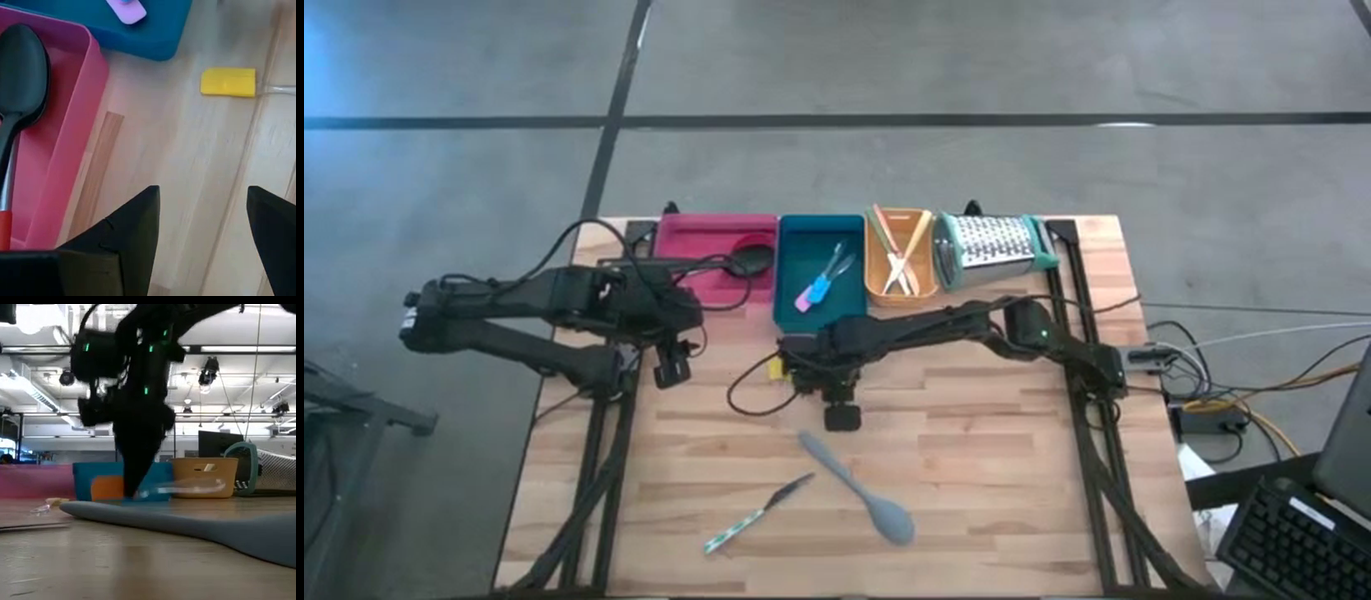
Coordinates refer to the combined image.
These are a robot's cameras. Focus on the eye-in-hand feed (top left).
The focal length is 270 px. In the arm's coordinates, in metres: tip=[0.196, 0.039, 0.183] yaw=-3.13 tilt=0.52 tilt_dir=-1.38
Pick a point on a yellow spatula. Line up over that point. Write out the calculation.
Yellow spatula: pixel (228, 82)
Going straight down, the gripper lands at: (208, 195)
Offset right in the picture ≈ 0.024 m
Offset up in the picture ≈ 0.123 m
Picture right, in the arm's axes = (cos(yaw), sin(yaw)) = (cos(-3.13), sin(-3.13)) = (-1.000, -0.012)
Picture up, in the arm's axes = (-sin(yaw), cos(yaw)) = (0.012, -1.000)
Move = offset right · picture right + offset up · picture up = 0.024 · (-1.000, -0.012) + 0.123 · (0.012, -1.000) = (-0.023, -0.123) m
Goal = tip + move = (0.196, 0.039) + (-0.023, -0.123) = (0.173, -0.084) m
Length of the move = √((-0.023)² + (-0.123)²) = 0.125 m
Lined up already (within 0.02 m)? 0.125 ≥ 0.02, so no
